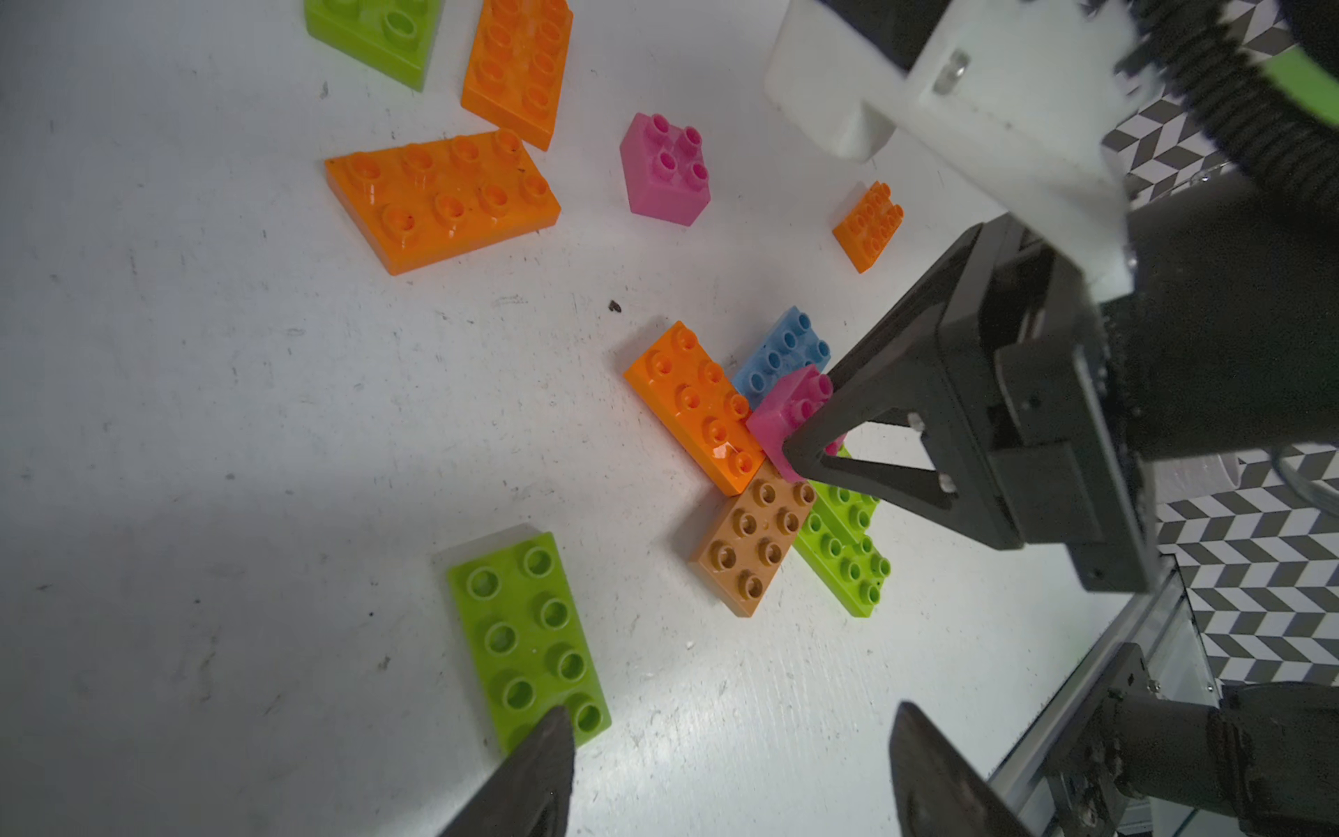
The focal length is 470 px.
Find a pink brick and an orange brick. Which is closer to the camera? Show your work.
Pink brick: at (667, 176), depth: about 19.8 cm
Orange brick: at (439, 199), depth: about 15.1 cm
Depths: 15.1 < 19.8
Closer: orange brick
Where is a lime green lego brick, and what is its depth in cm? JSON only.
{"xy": [509, 591], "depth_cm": 14.4}
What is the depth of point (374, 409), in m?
0.14
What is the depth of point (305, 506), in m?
0.13
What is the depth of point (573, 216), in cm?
19.4
